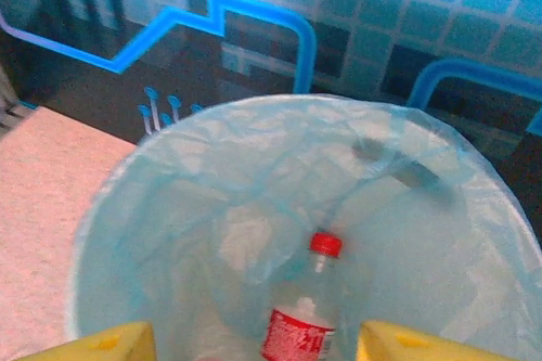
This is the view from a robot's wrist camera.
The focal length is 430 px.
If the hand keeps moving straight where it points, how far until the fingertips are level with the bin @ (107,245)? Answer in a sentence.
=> The forward offset of the bin @ (107,245) from the gripper's fingertips along the tool axis is 14 centimeters.
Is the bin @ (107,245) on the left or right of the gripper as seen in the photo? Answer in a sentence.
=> The bin @ (107,245) is positioned to the gripper's left.
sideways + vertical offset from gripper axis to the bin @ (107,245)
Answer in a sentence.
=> The sideways and vertical offset from the gripper's axis to the bin @ (107,245) is 8 centimeters left and 7 centimeters down.
